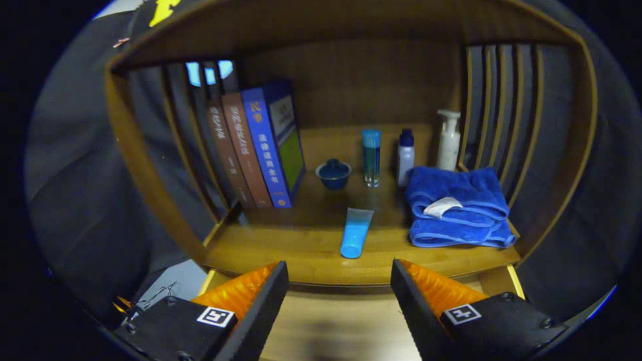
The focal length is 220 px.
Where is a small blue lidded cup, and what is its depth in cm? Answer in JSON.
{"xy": [333, 173], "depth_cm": 43.6}
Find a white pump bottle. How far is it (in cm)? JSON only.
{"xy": [449, 139], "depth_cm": 39.5}
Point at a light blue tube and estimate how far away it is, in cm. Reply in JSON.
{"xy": [355, 231], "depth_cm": 32.6}
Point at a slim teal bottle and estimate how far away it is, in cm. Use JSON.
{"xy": [371, 156], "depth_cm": 42.4}
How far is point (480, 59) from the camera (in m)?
0.312
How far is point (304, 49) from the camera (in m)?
0.388
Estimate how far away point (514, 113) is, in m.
0.242
